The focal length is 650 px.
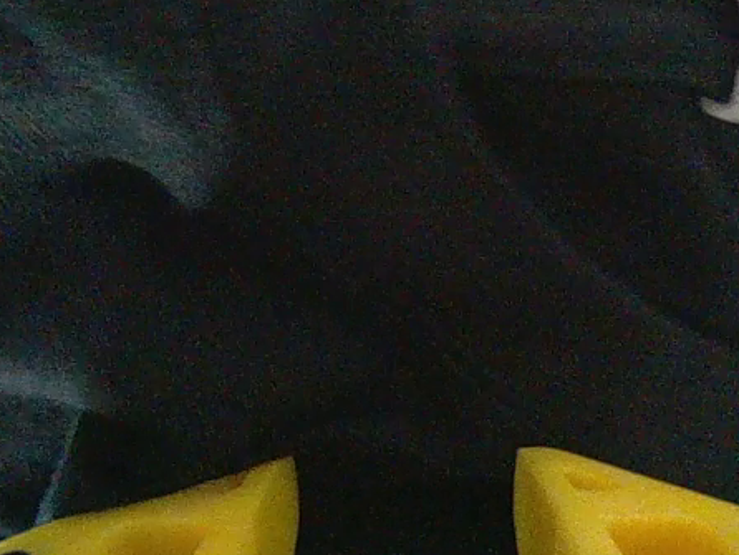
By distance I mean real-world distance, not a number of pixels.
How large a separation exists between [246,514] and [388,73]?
0.176 ft

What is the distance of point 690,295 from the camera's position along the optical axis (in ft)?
0.329

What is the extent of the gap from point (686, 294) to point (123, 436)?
3.27 inches

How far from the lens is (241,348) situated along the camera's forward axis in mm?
81

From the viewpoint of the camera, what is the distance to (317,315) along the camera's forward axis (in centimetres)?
8.4

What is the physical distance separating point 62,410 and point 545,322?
6.4 centimetres

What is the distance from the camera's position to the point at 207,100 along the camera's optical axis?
2.86 inches

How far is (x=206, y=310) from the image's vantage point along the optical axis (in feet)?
0.261

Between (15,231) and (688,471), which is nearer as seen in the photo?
(15,231)

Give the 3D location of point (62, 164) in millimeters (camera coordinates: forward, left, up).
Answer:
(78, 36, 13)

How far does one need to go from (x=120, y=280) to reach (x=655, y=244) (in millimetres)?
77

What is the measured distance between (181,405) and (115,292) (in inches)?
0.60

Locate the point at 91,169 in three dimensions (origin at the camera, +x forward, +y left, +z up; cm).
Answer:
(7.9, 3.3, 1.3)

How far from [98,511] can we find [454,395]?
0.046 m

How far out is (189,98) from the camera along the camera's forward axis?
0.073 metres

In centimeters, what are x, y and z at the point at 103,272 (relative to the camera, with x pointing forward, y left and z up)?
(7.8, 3.1, 0.1)

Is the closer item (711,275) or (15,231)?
(15,231)

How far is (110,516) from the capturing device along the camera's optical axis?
7.4 centimetres

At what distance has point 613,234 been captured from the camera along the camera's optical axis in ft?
0.325

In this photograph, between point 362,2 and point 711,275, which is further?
point 711,275

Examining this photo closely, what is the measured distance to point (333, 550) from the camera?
0.096 meters
